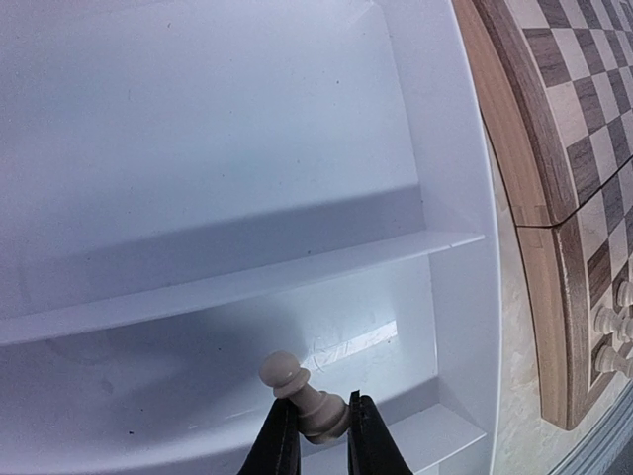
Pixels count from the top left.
depth of pixel (390, 143)
In centimetres, please. Number only. 12.7
The white rectangular plastic tray at (450, 298) or the pale cream turned wooden pawn at (297, 388), which one's closer? pale cream turned wooden pawn
distance camera pixel (55, 114)
In centimetres, please. Number only. 8.8
Pixel (359, 313) or pixel (174, 254): which one is nearer the camera? pixel (174, 254)
Tell me how far into the scene pixel (524, 275) sits, measured from the camera. In centimetres, please. Number only. 16.0
